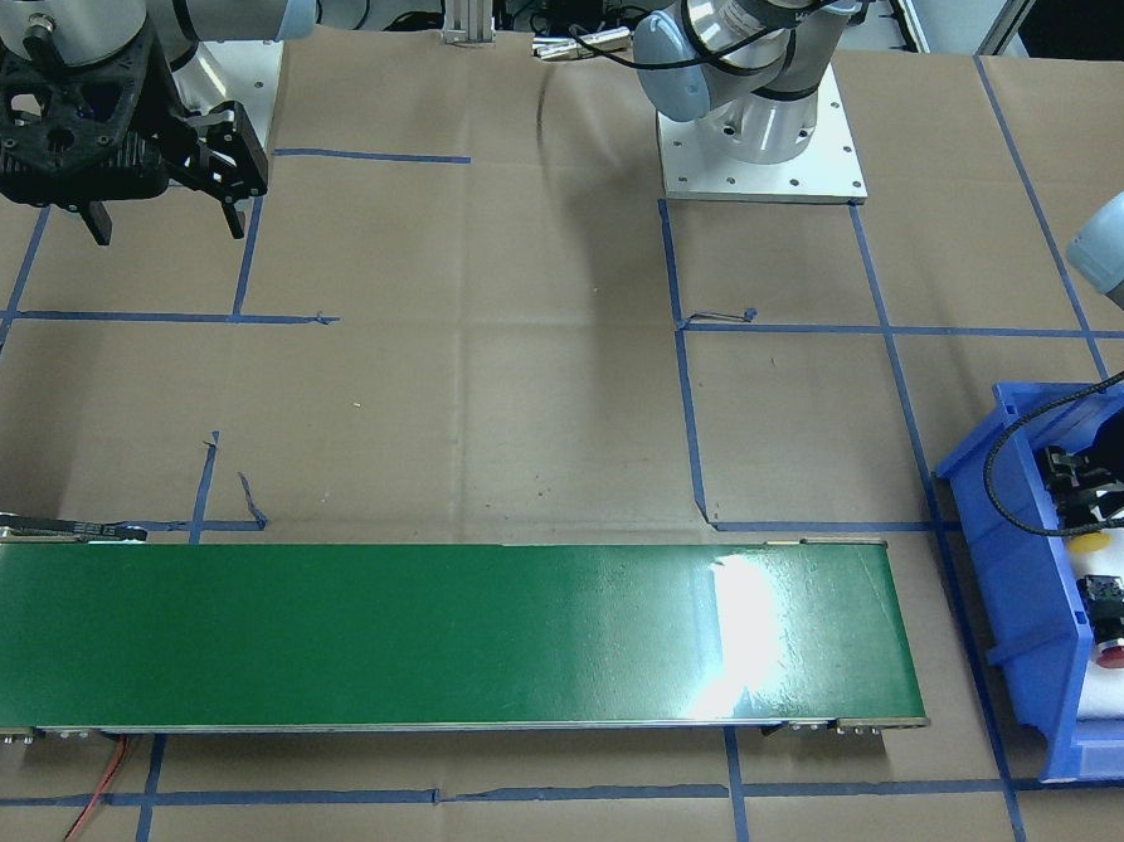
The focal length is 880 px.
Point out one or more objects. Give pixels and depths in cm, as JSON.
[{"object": "red black conveyor wire", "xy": [121, 743], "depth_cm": 73.3}]
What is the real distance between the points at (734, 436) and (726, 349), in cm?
11.0
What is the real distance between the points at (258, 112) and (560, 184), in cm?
38.9
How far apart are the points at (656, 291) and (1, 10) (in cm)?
71.0
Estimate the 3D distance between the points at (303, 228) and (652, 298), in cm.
41.6
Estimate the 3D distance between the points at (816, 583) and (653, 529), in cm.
16.3
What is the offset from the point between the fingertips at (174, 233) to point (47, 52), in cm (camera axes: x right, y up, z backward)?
1.6, 5.3, 19.4
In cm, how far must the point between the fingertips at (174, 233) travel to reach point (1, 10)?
21.0
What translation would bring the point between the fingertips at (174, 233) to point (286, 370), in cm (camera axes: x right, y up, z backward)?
-0.6, -8.9, -31.0
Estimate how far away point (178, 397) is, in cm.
90.9
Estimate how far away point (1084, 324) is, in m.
1.013
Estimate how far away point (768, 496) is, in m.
0.890
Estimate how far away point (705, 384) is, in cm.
95.0
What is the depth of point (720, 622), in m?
0.748
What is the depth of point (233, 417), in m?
0.905
